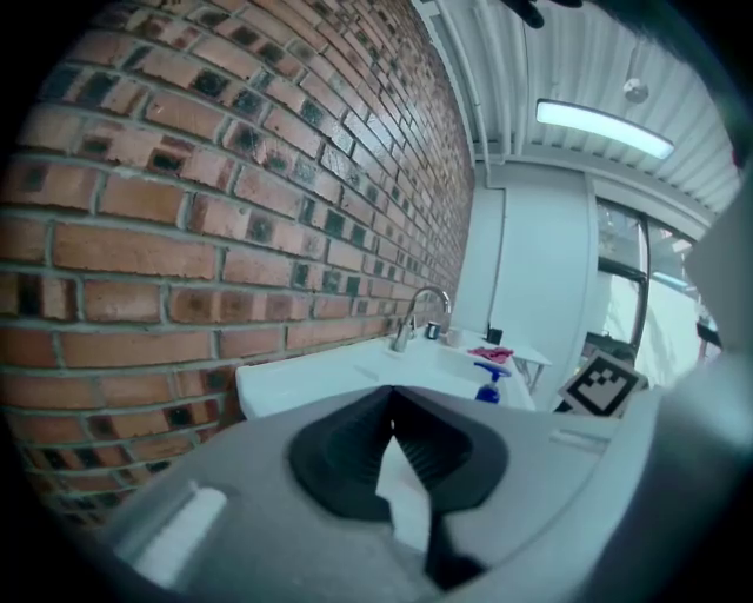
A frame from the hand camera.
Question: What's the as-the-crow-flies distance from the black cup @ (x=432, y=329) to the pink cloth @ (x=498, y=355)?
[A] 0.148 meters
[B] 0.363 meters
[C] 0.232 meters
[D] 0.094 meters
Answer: [B] 0.363 meters

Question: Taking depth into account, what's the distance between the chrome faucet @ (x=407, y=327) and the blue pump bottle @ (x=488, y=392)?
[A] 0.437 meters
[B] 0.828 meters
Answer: [A] 0.437 meters

